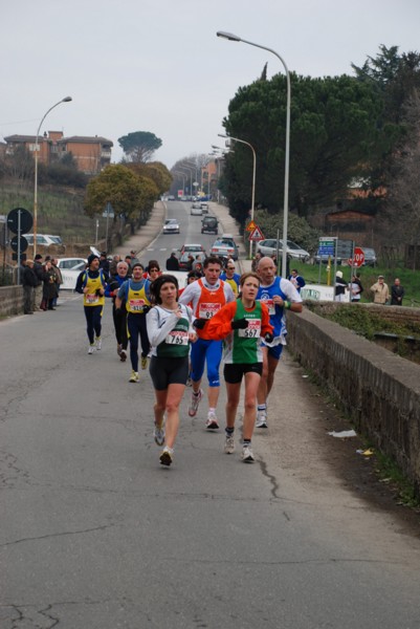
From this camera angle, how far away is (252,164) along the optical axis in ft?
239

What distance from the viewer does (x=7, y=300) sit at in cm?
3036

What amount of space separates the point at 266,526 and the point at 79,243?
68.3 m

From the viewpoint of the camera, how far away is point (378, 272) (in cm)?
5981

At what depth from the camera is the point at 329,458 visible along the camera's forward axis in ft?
33.3

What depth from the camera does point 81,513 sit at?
23.5 ft

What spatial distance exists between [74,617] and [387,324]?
21.6m

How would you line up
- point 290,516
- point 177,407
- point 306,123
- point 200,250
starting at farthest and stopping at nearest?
point 306,123, point 200,250, point 177,407, point 290,516

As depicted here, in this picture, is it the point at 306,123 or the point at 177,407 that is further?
the point at 306,123

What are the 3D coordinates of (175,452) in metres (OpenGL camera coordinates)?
(-0.33, -1.33, -9.98)

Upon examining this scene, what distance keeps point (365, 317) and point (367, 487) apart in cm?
1735

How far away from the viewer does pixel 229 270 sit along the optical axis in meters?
18.4

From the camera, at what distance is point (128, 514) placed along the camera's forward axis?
7199 millimetres

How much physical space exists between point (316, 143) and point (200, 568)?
62879 mm

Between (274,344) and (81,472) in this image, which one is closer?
(81,472)

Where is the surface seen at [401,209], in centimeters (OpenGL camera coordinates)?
(1265, 695, -6844)

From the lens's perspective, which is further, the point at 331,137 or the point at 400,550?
the point at 331,137

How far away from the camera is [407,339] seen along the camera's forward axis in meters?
25.5

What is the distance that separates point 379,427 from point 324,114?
61341 millimetres

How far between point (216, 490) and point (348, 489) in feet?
4.04

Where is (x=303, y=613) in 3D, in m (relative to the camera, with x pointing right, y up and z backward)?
(0.47, -1.50, -5.20)

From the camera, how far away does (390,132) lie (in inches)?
2876

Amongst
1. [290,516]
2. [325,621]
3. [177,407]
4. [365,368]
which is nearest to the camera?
[325,621]
